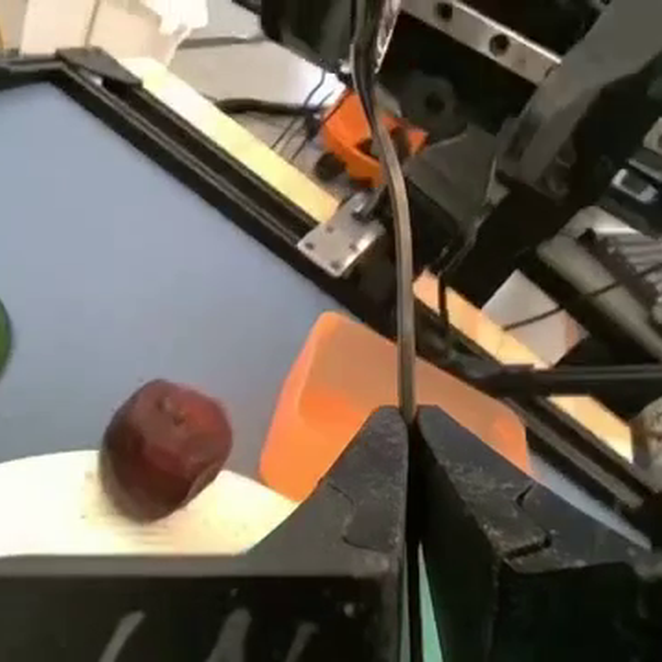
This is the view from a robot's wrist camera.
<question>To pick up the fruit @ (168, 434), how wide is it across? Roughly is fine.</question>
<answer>About 7 centimeters</answer>
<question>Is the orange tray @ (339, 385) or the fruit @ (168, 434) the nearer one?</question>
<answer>The fruit</answer>
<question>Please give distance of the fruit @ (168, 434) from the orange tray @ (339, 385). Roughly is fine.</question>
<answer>About 19 centimeters</answer>
